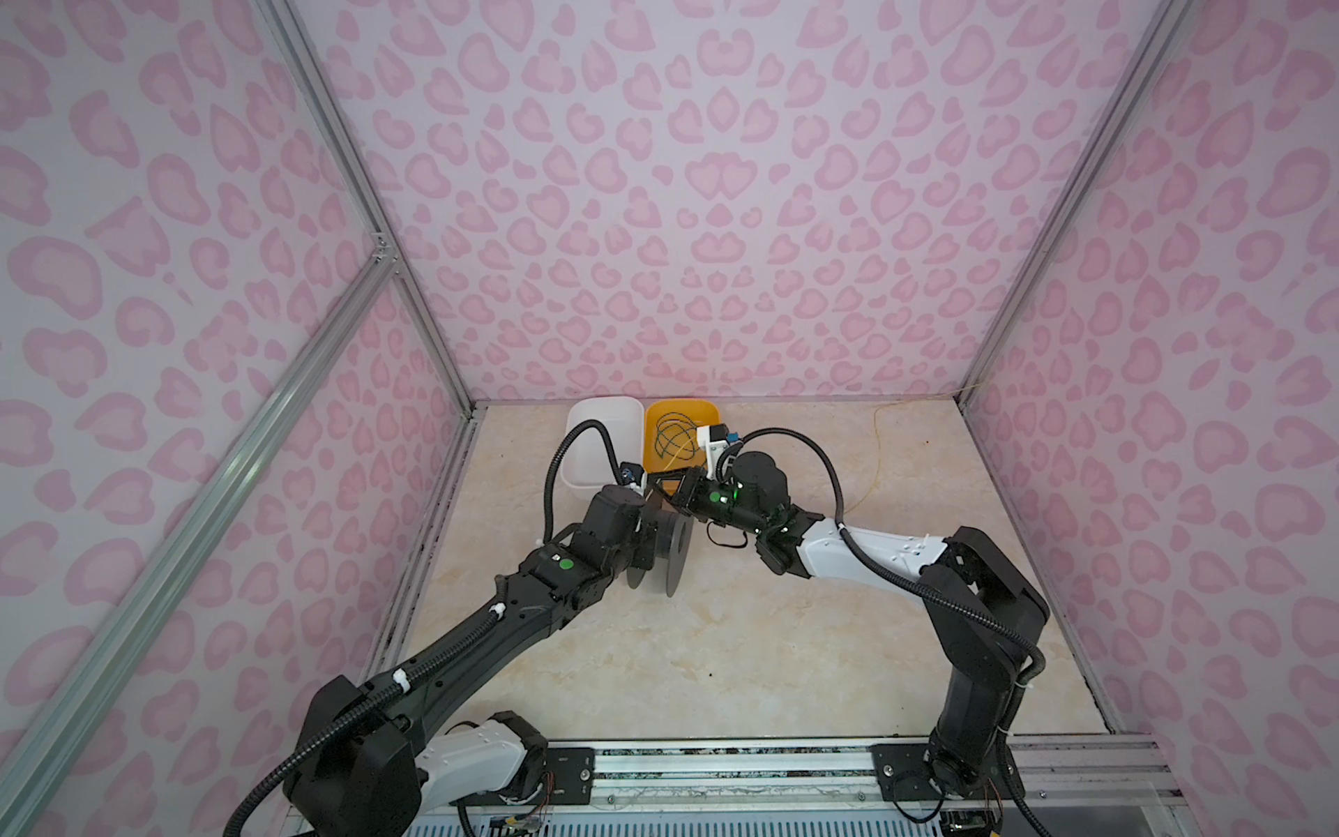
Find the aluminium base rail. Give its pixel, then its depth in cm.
(1111, 784), 74.4 cm
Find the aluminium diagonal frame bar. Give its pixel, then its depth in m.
(155, 569), 0.534 m
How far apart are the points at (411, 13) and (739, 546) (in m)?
0.88
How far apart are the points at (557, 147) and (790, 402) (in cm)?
70.9
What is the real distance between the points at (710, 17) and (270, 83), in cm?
60.4
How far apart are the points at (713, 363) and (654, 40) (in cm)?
59.8
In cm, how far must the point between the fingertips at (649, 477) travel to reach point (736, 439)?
15.0
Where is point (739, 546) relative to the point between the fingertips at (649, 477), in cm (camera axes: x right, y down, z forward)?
13.7, 10.0, -4.4
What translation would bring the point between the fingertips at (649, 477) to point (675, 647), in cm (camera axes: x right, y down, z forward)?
3.9, 28.8, 5.1
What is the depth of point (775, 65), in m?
0.78
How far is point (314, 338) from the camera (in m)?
0.77
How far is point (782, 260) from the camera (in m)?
1.00
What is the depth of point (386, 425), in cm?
97.4
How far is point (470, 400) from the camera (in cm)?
124.5
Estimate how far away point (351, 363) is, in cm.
87.7
